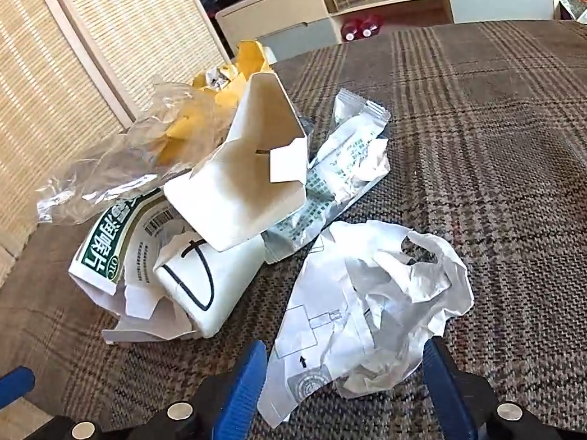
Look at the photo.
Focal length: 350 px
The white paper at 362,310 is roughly 5.8 centimetres across.
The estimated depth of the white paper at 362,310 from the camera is 13.1 centimetres.
